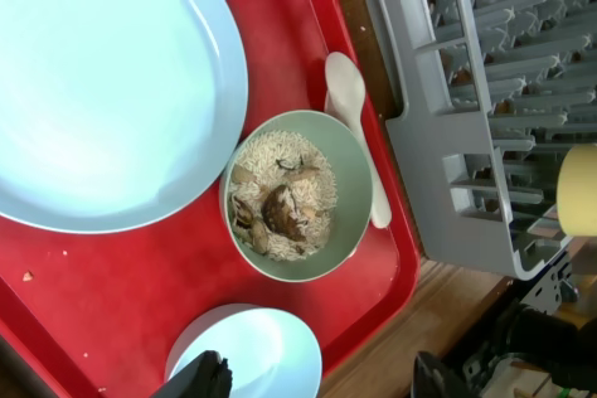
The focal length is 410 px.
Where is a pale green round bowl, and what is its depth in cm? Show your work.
Position in the image: (326, 132)
Edges: (234, 242), (362, 151)
Size in the image = sqrt((362 - 234)^2 + (242 - 151)^2) = 157 px
Physical size: about 11.7 cm
Depth = focal length * physical size / size in the image = 410 * 11.7 / 157 = 30.6 cm
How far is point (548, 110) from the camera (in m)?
0.43
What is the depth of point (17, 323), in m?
0.24
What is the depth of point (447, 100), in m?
0.32
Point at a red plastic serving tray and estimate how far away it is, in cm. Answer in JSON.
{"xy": [91, 320], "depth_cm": 26.7}
